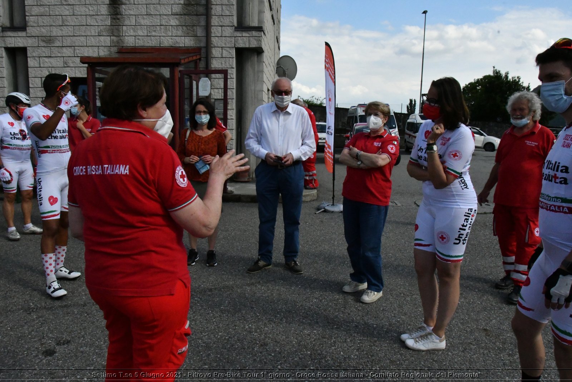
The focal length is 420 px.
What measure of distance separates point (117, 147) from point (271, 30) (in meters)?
13.4

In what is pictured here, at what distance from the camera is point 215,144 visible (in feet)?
15.8

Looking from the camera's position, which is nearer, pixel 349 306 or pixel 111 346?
pixel 111 346

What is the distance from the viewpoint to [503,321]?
11.4 ft

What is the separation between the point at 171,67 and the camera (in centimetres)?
828

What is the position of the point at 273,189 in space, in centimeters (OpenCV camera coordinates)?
(-14, -2, 456)

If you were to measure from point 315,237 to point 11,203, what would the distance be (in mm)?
4336

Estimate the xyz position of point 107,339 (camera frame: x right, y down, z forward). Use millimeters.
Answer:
(-1331, 1108, 3115)

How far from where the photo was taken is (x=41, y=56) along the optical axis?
986 centimetres

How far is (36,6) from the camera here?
32.0 ft

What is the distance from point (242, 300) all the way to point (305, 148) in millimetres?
1794

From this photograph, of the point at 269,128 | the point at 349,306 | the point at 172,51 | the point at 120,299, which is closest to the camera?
the point at 120,299

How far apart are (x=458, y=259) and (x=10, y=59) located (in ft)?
36.9

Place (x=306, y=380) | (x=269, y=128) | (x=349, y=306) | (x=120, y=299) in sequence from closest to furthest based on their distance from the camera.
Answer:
(x=120, y=299) → (x=306, y=380) → (x=349, y=306) → (x=269, y=128)

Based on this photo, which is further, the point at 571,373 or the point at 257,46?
the point at 257,46

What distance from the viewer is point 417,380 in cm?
266

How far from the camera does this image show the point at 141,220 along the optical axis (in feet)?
5.33

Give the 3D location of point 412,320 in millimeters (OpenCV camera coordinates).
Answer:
(1042, 1067, 3432)

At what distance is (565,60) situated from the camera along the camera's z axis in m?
1.96

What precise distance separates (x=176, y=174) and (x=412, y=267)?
3745mm

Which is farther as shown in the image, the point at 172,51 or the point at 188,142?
the point at 172,51

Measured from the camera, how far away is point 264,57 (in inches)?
413

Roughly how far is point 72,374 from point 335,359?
171 centimetres
